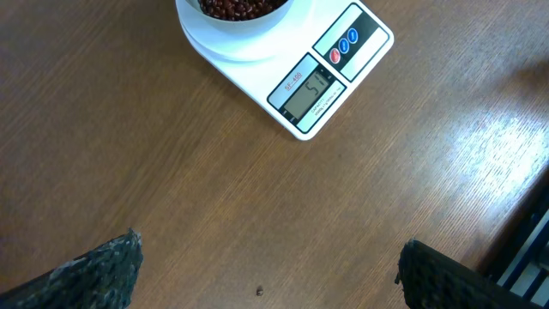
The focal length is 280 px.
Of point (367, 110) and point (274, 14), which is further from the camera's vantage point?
point (367, 110)

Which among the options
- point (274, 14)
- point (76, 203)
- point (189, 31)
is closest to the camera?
point (274, 14)

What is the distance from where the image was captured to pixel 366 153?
300 mm

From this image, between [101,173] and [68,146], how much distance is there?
51mm

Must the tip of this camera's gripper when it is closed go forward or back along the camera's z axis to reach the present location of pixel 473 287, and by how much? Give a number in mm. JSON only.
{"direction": "back", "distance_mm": 30}

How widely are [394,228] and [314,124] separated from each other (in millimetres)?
138

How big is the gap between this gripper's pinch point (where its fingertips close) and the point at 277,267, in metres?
0.213

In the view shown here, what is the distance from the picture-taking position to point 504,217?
291mm

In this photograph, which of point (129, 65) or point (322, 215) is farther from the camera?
point (129, 65)

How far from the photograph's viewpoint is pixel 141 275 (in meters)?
0.294

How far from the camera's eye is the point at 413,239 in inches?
11.42

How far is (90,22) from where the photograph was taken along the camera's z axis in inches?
12.73

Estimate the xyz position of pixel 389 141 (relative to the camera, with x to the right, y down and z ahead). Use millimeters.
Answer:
(123, -15, 301)

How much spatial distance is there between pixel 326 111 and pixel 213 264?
0.657 feet

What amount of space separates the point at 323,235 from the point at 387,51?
207 mm

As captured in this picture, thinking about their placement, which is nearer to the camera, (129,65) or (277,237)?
(277,237)

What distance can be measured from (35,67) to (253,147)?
271 mm

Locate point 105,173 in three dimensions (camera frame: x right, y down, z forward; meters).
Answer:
(-0.187, 0.021, 0.305)

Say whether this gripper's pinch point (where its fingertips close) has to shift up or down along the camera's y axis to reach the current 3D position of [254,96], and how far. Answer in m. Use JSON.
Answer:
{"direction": "up", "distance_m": 0.094}

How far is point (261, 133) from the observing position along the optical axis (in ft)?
1.000

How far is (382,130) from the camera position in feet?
0.990

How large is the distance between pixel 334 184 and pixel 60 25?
367 millimetres

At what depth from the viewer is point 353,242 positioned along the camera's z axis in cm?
29.2

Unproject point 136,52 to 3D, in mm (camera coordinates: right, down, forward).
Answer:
(-159, -117, 318)

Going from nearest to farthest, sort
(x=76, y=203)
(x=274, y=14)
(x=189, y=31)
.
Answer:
(x=274, y=14) → (x=189, y=31) → (x=76, y=203)

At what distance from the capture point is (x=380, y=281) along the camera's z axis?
0.288 metres

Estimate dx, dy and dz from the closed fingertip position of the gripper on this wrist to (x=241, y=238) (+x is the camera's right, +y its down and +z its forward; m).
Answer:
(-0.035, 0.054, 0.200)
